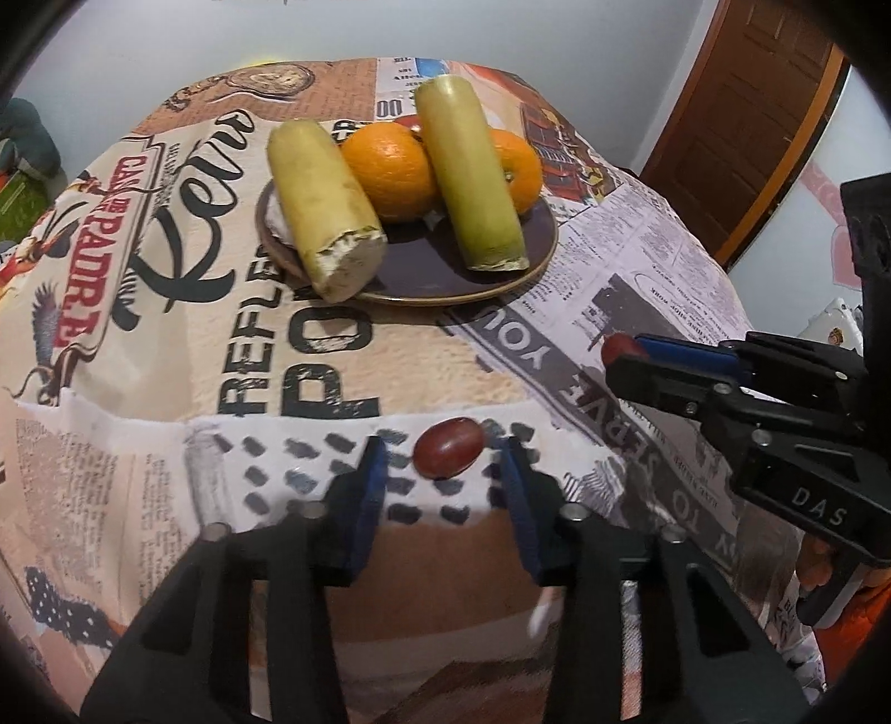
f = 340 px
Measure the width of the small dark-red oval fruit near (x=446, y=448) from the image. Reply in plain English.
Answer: Something like 0.019 m.
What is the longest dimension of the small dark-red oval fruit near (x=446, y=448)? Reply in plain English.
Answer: My estimate is 0.028 m.
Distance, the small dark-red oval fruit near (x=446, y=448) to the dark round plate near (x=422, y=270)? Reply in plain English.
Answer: About 0.100 m, straight-line.
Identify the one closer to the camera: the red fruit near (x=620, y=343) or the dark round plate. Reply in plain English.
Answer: The red fruit is the nearer one.
